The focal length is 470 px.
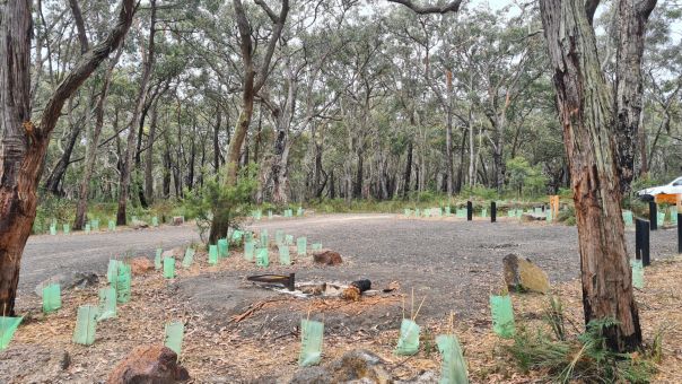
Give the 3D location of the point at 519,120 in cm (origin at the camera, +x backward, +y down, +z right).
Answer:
(-3503, -531, 1326)

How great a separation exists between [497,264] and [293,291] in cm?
321

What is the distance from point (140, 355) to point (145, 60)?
18565mm

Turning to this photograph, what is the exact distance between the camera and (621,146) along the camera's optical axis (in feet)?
35.0

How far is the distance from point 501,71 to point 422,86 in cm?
501

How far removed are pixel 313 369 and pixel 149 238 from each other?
1026 cm

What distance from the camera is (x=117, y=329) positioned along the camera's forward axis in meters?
4.04

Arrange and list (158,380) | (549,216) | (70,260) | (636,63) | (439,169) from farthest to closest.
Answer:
(439,169), (549,216), (636,63), (70,260), (158,380)

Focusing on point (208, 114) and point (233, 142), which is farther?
point (208, 114)

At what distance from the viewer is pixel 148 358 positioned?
2.75m

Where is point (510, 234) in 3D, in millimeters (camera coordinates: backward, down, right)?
(-10523, 943, 3784)

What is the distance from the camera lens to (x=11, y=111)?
13.5 feet

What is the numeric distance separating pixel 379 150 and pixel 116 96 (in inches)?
669

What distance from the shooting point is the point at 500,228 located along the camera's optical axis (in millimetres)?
11930

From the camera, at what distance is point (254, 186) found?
8922 millimetres

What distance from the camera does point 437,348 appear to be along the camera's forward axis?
10.7ft

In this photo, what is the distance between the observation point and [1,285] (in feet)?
13.2

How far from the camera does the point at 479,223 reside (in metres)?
13.9

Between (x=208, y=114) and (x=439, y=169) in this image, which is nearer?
(x=208, y=114)

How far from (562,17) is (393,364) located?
238 cm

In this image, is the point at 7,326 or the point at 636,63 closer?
the point at 7,326

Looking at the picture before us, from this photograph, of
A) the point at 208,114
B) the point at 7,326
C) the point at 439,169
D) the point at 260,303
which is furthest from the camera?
the point at 439,169

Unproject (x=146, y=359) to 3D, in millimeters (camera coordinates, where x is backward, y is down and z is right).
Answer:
(-2736, 971, -1128)
